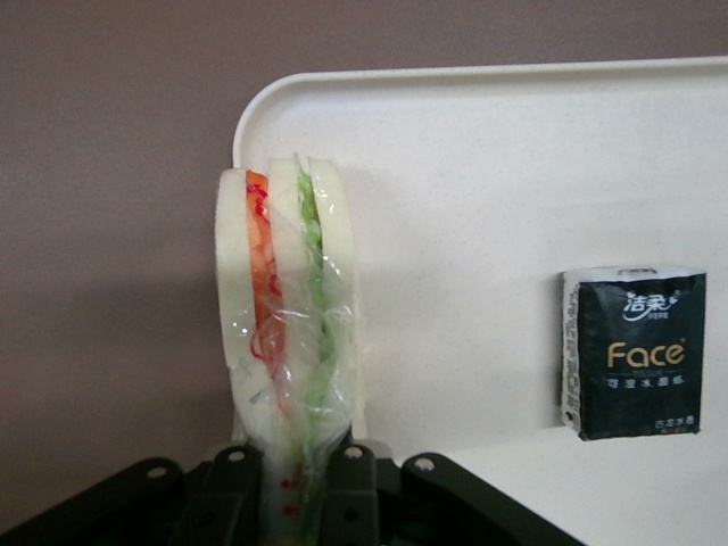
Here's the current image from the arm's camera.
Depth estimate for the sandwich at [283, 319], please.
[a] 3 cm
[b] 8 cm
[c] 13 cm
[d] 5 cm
c
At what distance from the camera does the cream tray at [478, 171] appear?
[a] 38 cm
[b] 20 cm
b
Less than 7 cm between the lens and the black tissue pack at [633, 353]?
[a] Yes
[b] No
b
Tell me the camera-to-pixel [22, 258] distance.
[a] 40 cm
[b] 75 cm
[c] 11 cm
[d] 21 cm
d
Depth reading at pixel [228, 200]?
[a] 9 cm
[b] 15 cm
b
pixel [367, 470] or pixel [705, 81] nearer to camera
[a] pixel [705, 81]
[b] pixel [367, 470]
b
